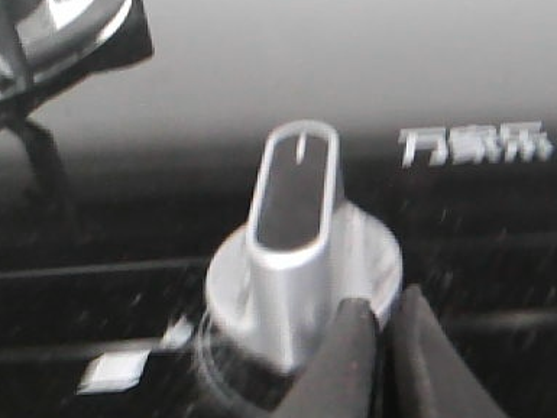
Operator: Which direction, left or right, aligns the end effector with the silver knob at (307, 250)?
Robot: Hmm, left.
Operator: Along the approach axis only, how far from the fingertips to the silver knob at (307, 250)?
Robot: About 1.8 centimeters along the axis.
